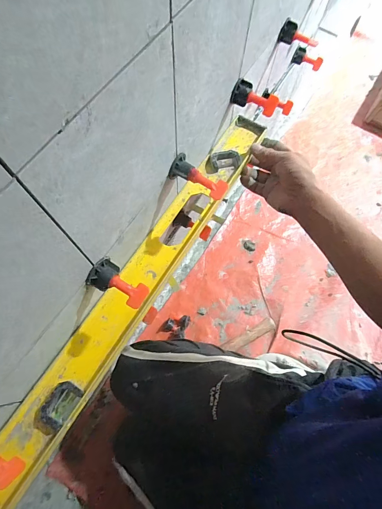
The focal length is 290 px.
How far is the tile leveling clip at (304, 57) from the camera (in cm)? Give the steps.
Endpoints: (293, 54), (321, 64)
True span: about 6.4 cm
Span in the image = sqrt((321 - 293)^2 + (64 - 54)^2) = 30 px
Depth = focal length * true span / span in the image = 290 * 6.4 / 30 = 61.9 cm
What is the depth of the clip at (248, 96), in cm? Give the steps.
Endpoints: (233, 89), (275, 110)
True span: about 6.3 cm
Span in the image = sqrt((275 - 233)^2 + (110 - 89)^2) = 47 px
Depth = focal length * true span / span in the image = 290 * 6.3 / 47 = 38.9 cm
